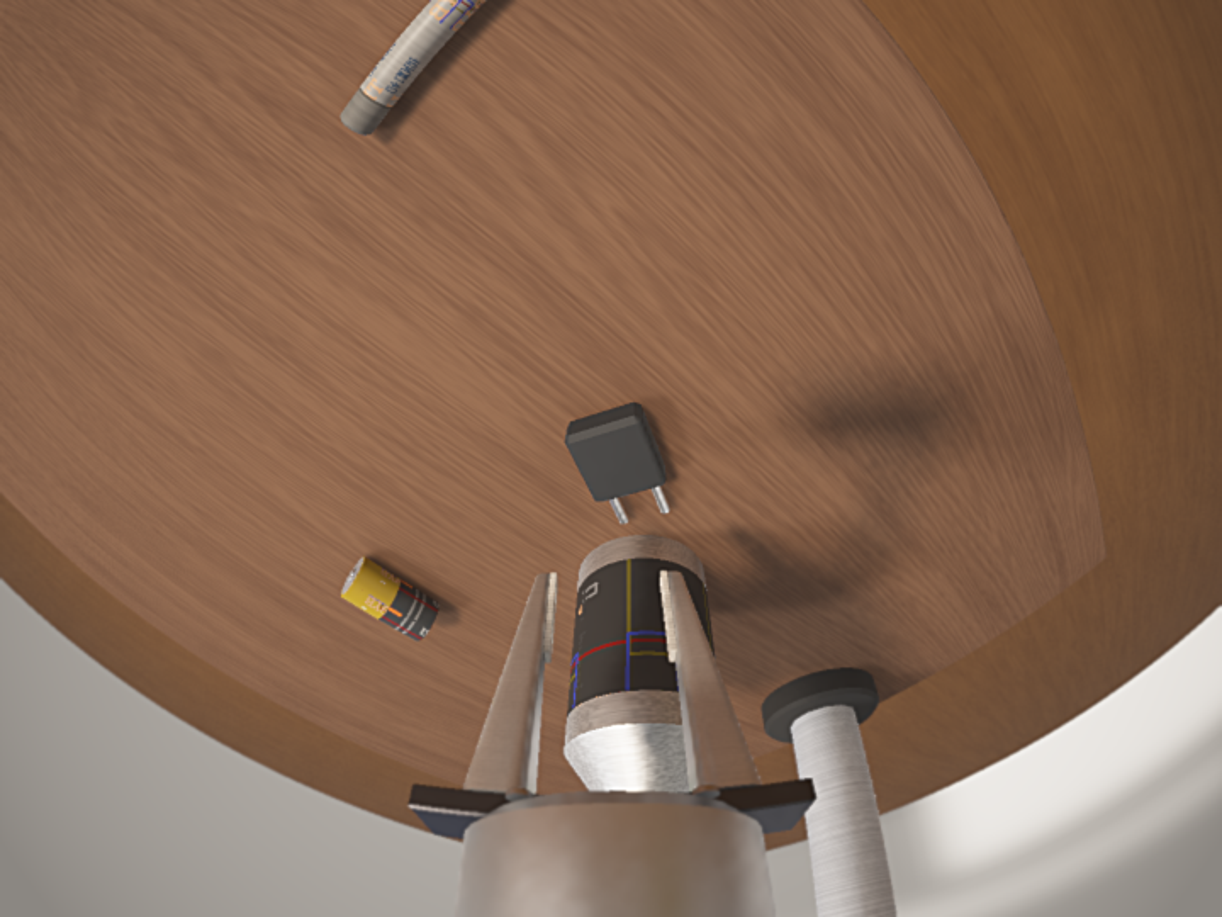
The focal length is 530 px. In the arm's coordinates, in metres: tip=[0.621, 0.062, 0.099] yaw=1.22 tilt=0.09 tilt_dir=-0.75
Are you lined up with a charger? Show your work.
Charger: pixel (618, 455)
Where the gripper would land: (612, 470)
Gap right in the picture: about 0.003 m
Gap up in the picture: about 0.007 m
Picture right, in the arm's axes = (cos(yaw), sin(yaw)) = (cos(1.22), sin(1.22)) = (0.344, 0.939)
Picture up, in the arm's axes = (-sin(yaw), cos(yaw)) = (-0.939, 0.344)
Move = gap right * picture right + gap up * picture up = 0.003 * (0.344, 0.939) + 0.007 * (-0.939, 0.344) = (-0.006, 0.005) m
Goal = tip + move = (0.621, 0.062) + (-0.006, 0.005) = (0.615, 0.067) m
Distance to move = sqrt((-0.006)^2 + 0.005^2) = 0.008 m
Lined up (within 0.02 m)? 0.008 < 0.02, so yes
